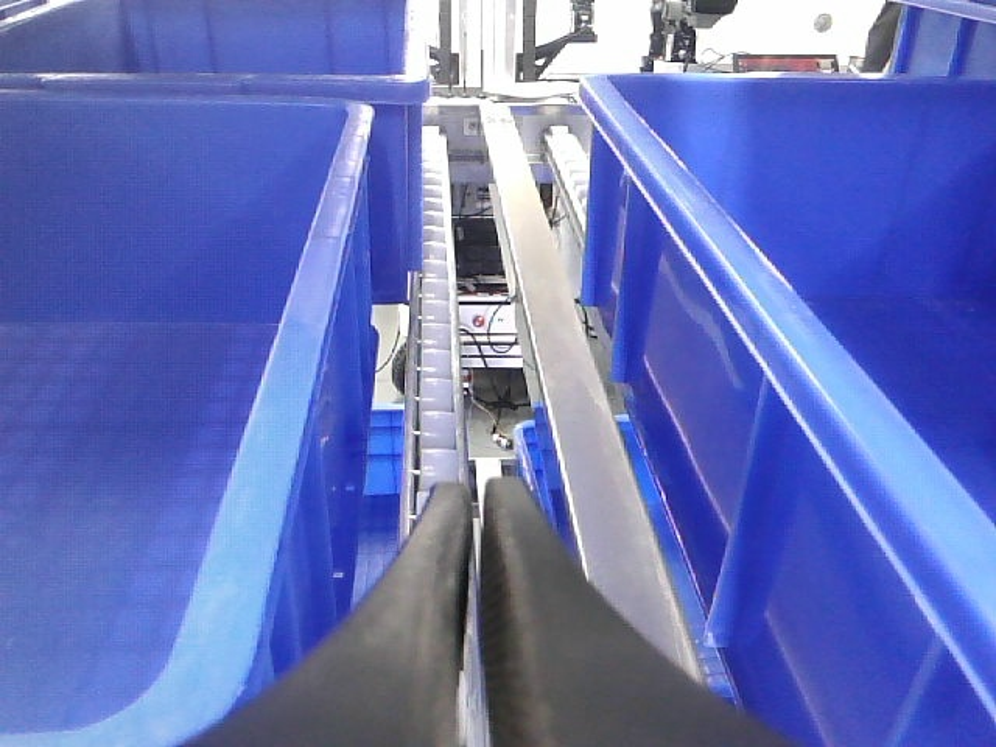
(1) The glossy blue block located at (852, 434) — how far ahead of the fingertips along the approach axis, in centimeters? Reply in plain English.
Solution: Depth-wise, along the approach, the glossy blue block located at (852, 434) lies in front of the fingers by 6.6cm.
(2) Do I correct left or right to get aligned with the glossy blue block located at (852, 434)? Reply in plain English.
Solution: To center on the glossy blue block located at (852, 434), the arm must translate right.
